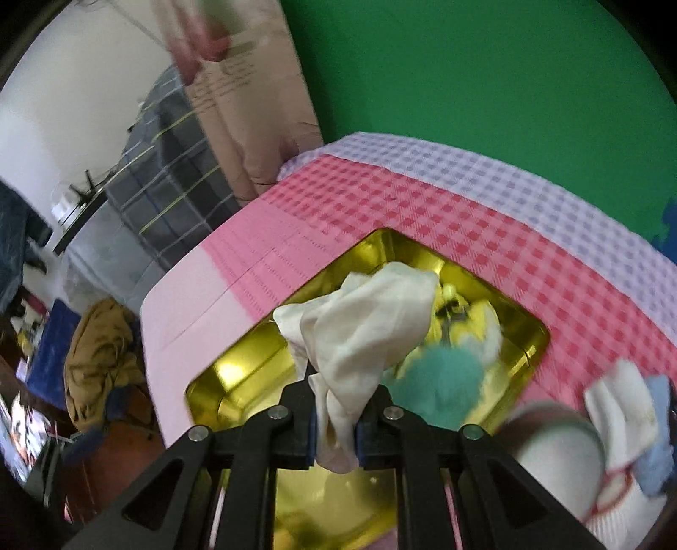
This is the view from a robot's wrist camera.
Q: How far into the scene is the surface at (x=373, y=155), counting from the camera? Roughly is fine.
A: 0.43 m.
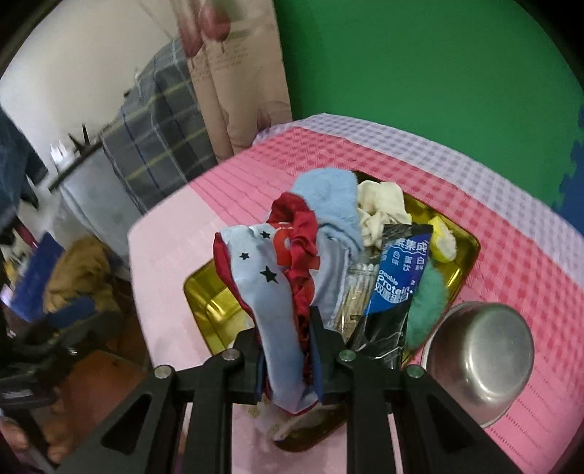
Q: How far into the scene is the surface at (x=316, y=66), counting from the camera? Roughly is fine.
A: 0.48 m.
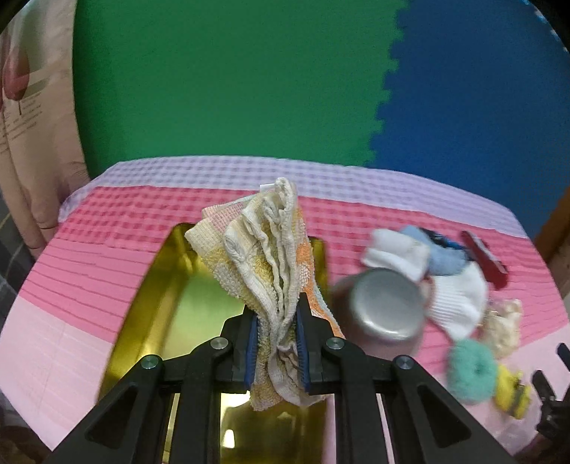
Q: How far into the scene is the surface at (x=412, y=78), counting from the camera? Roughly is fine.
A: 0.35 m.
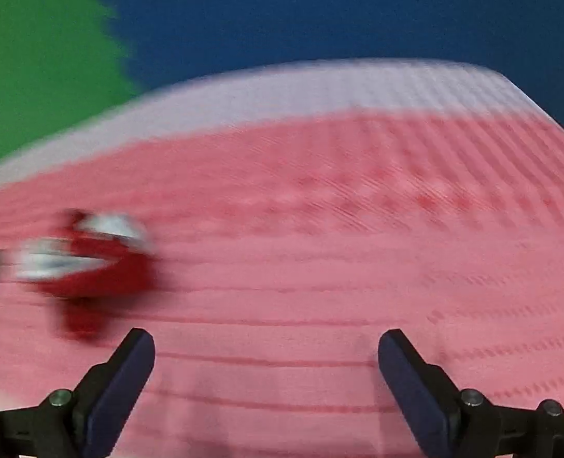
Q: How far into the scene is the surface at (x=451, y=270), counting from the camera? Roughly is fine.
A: 0.15 m.
